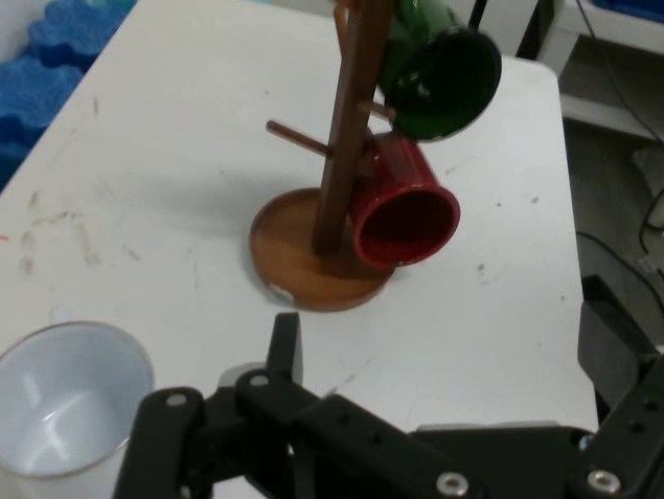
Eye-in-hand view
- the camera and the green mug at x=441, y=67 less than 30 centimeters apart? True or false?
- false
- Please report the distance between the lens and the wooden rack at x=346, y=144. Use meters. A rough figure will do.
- Approximately 0.51 meters.
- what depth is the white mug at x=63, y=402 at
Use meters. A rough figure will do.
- 0.49 meters from the camera.
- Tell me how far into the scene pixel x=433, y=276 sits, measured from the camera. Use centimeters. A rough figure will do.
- Around 64 centimeters.
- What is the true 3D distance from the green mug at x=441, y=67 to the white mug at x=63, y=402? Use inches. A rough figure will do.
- Straight line: 16 inches.
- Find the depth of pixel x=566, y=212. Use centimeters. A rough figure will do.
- Around 73 centimeters.
